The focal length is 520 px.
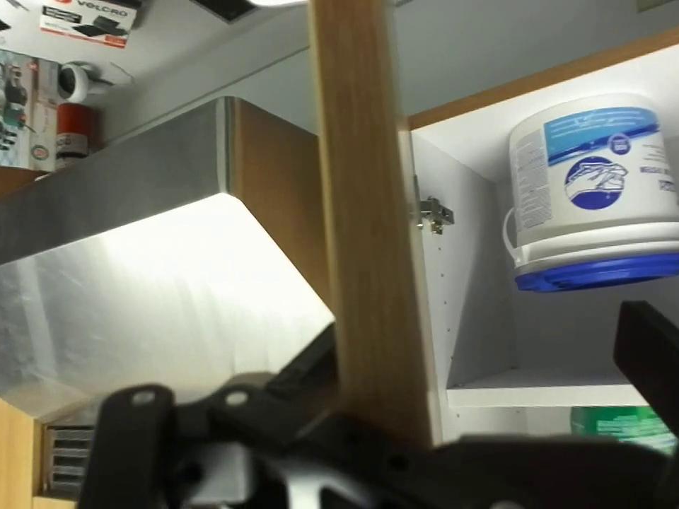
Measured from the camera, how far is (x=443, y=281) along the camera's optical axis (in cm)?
55.5

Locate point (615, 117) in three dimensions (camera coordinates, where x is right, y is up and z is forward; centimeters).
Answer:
(27.1, 13.5, 49.4)

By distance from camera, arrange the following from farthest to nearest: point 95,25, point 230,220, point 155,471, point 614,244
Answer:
1. point 95,25
2. point 614,244
3. point 230,220
4. point 155,471

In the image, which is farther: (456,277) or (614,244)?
(456,277)

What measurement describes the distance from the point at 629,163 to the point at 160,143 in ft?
1.392

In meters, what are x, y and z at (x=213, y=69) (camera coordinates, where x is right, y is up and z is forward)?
(-0.307, 0.453, 1.295)

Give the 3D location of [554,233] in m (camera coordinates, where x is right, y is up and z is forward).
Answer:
(0.210, 0.020, 0.496)

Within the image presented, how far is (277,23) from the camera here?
1.184m

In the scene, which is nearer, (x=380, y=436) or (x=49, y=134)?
(x=380, y=436)

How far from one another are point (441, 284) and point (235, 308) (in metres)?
0.219

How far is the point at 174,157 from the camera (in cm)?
41.2

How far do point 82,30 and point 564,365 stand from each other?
1.132 metres

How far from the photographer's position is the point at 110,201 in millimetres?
457

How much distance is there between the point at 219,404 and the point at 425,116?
0.504 m

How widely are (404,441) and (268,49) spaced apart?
122.7 centimetres

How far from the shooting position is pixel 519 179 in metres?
0.544

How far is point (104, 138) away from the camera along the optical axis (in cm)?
148.8

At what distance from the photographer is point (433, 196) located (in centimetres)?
57.2

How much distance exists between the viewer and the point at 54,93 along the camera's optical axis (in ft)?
4.400

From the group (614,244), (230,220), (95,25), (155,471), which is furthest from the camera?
(95,25)

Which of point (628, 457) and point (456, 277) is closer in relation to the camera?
point (628, 457)

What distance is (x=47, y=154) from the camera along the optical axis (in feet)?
4.208

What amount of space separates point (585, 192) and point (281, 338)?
0.319m
